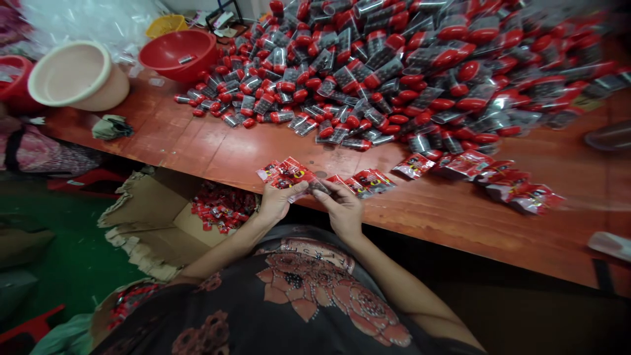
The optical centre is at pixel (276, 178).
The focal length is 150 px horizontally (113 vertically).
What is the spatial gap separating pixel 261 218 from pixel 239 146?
303mm

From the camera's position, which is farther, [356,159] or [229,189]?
[229,189]

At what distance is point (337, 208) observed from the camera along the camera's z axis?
259 mm

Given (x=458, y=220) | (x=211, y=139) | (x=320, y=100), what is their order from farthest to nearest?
(x=211, y=139), (x=320, y=100), (x=458, y=220)

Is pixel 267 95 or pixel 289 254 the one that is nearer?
pixel 289 254

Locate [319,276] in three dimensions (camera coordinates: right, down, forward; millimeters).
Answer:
(57, 172, 204)

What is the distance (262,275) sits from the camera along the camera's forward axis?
188 millimetres

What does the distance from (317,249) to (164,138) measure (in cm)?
63.5

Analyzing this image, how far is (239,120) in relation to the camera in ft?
1.603

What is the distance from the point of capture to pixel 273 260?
0.226 meters

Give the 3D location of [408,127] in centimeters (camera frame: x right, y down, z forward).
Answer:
(31.1, -15.5, 36.4)

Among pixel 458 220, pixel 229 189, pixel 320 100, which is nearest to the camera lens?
pixel 458 220

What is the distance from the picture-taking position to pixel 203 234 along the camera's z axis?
0.802m

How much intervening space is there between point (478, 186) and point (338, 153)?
0.314 meters

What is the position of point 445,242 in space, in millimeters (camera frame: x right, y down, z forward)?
(357, 180, 325)

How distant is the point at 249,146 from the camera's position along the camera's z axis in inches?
18.24

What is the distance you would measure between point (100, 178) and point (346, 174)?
1390 mm

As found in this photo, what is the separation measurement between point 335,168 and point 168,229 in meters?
0.883

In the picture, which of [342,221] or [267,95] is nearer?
[342,221]

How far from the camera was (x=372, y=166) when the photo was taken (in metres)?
0.385

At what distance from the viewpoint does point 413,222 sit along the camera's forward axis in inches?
13.41

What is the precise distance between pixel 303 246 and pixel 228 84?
0.639 meters

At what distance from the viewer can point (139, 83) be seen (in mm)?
609
